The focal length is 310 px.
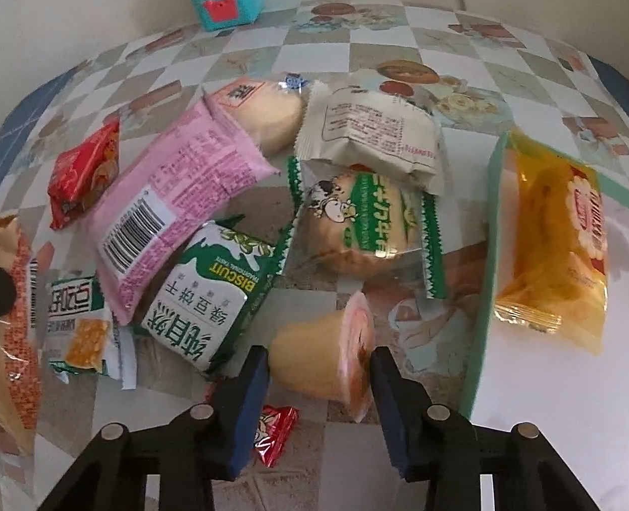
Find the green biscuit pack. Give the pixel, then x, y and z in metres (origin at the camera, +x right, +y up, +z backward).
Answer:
[205, 300], at (-0.047, -0.019, -0.127)

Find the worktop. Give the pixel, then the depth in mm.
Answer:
[361, 451], 116 mm

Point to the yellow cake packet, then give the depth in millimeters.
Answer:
(557,245), 103 millimeters

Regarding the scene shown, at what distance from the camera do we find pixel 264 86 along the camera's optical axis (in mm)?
160

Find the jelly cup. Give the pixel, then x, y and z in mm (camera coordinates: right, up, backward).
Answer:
(326,361), at (4, -34, -97)

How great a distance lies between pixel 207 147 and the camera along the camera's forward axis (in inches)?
4.79

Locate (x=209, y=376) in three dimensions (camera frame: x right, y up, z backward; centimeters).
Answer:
(-4.8, -5.4, -12.7)

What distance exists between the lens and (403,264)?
13.7cm

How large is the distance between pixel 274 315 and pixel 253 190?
77 mm

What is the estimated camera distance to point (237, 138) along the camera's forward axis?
0.430 feet

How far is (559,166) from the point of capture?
115 mm

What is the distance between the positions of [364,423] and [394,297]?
2.40 inches

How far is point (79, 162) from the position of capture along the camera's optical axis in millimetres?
155

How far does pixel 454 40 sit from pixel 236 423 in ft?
1.225

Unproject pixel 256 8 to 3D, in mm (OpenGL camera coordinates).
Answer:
(-73, 314, -294)

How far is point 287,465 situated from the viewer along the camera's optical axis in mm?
116

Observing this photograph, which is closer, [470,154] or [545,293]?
[545,293]

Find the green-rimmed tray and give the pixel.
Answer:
(482,320)

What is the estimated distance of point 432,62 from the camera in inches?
9.05

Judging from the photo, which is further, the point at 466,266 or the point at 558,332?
the point at 466,266

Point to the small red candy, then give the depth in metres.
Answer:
(278, 428), 0.114 metres

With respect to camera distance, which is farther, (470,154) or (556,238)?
(470,154)

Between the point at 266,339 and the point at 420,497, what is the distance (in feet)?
0.353
